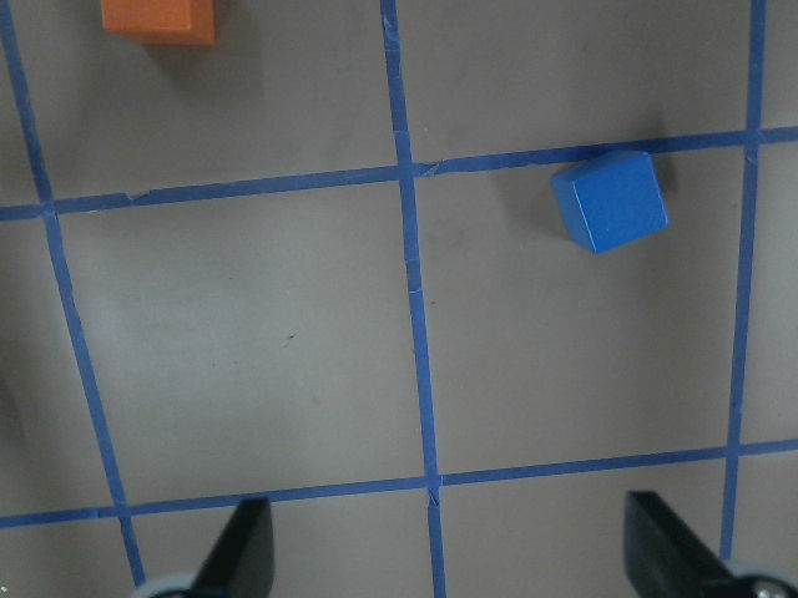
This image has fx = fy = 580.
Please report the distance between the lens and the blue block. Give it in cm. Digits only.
35.2
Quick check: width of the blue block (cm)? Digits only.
6.2
